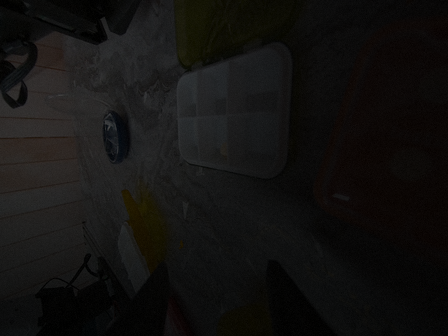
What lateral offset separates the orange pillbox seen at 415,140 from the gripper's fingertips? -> 0.067 metres to the right
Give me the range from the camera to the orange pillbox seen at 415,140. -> 0.065 metres
